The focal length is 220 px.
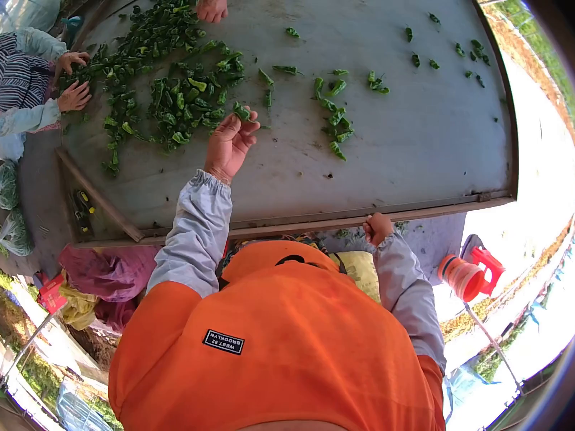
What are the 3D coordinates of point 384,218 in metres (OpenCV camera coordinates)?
(0.248, 0.007, 0.523)

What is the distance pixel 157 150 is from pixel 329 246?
1.212 m

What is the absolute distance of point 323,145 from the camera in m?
0.549

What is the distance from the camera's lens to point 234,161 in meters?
0.427

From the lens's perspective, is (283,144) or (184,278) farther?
(283,144)

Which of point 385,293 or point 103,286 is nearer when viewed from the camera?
point 385,293

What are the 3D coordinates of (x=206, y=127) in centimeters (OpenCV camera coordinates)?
(-22.2, -24.7, 55.2)

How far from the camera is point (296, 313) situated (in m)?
0.227

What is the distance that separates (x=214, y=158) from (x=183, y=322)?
301 millimetres

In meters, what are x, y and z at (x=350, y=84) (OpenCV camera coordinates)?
(0.183, -0.356, 0.511)

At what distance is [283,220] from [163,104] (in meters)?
0.476

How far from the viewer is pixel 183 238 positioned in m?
0.343

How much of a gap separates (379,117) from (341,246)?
1069 mm

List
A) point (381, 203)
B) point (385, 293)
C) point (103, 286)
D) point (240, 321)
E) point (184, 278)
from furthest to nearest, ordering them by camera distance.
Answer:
1. point (103, 286)
2. point (381, 203)
3. point (385, 293)
4. point (184, 278)
5. point (240, 321)

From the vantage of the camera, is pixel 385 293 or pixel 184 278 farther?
pixel 385 293

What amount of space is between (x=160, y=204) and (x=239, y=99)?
38.5 centimetres

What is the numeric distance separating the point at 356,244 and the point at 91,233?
155.5 centimetres

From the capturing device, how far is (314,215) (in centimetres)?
60.9

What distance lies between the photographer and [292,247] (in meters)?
0.518

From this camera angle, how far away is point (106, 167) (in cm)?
54.8

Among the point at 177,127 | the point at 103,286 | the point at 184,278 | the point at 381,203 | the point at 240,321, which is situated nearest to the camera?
the point at 240,321

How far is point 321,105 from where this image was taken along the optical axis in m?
0.517

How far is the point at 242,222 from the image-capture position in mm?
620
